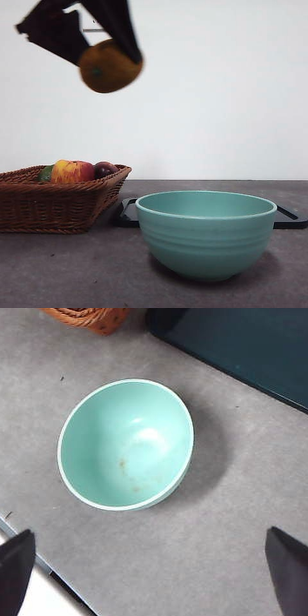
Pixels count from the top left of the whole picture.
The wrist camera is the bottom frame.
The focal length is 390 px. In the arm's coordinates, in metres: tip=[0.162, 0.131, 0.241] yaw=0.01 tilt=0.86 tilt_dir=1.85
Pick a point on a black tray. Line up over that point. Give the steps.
Black tray: pixel (300, 326)
Spot straight below the gripper: (228, 601)
Error right in the picture ≈ 0.089 m
Error up in the picture ≈ 0.249 m
Picture right, in the arm's axes = (cos(yaw), sin(yaw)) = (cos(0.01), sin(0.01)) = (1.000, 0.010)
Picture up, in the arm's axes = (-sin(yaw), cos(yaw)) = (-0.010, 1.000)
Move = error right × picture right + error up × picture up = 0.089 × (1.000, 0.010) + 0.249 × (-0.010, 1.000) = (0.087, 0.250) m
New position = tip + move = (0.162, 0.131) + (0.087, 0.250) = (0.249, 0.381) m
Distance to move = √(0.087² + 0.250²) = 0.265 m
Lined up before moving (within 0.02 m)? 0.265 ≥ 0.02, so no
